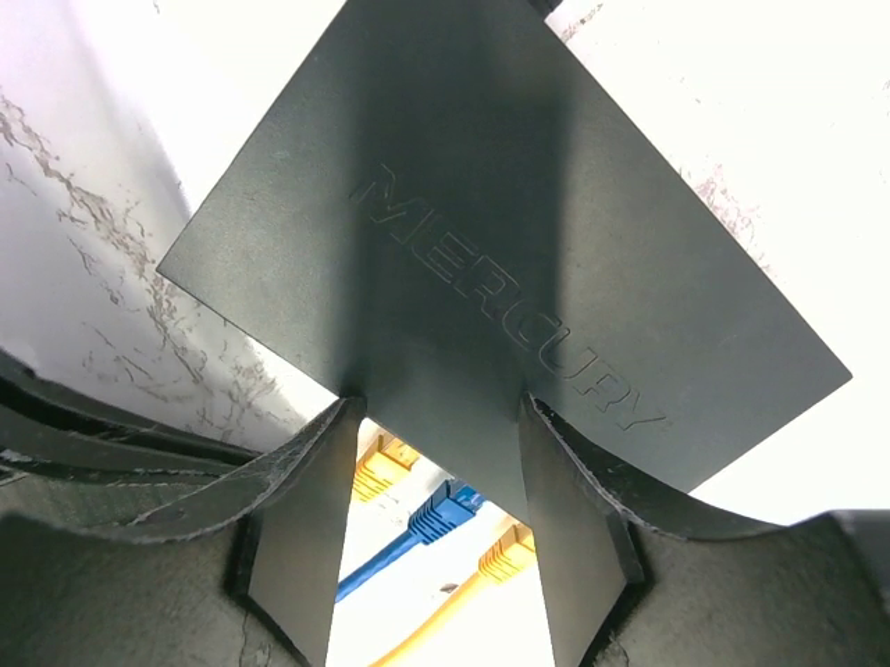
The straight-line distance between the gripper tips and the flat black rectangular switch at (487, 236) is 0.050m.
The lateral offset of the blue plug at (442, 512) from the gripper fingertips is 0.002m right.
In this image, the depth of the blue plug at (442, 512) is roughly 0.179m.
